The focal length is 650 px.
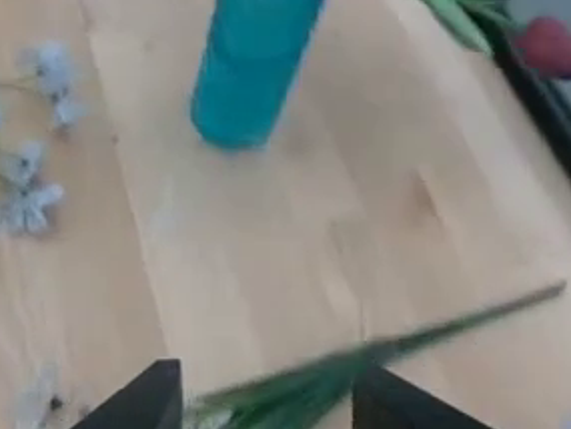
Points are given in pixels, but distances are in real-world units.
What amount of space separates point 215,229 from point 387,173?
12.4cm

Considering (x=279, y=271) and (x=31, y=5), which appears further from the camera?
(x=31, y=5)

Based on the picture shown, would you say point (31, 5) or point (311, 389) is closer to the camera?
point (311, 389)

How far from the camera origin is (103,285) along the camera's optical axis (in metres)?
0.319

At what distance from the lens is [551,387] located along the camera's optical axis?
1.198ft

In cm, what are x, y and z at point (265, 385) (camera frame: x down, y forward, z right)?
(8.2, 30.4, -1.0)

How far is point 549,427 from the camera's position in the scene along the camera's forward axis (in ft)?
1.147

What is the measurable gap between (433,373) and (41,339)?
0.667 ft

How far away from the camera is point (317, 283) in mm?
358

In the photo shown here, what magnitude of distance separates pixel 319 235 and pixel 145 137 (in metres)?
0.118

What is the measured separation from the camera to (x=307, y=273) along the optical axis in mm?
361

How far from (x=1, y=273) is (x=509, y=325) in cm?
28.1

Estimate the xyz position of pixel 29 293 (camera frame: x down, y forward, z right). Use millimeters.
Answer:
(39, 305, -127)

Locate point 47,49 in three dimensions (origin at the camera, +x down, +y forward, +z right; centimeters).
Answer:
(-9.6, 37.1, -13.9)

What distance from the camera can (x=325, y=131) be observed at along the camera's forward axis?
16.86 inches

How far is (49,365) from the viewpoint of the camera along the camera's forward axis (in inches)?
11.33

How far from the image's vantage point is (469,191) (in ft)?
1.423

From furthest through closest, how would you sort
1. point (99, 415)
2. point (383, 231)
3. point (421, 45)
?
point (421, 45) > point (383, 231) > point (99, 415)

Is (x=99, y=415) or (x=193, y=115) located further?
(x=193, y=115)

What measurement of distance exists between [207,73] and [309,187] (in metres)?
0.090

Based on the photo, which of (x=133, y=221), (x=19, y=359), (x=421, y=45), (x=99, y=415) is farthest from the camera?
(x=421, y=45)

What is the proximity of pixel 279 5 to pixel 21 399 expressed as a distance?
221 millimetres

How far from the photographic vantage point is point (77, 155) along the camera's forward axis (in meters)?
0.361
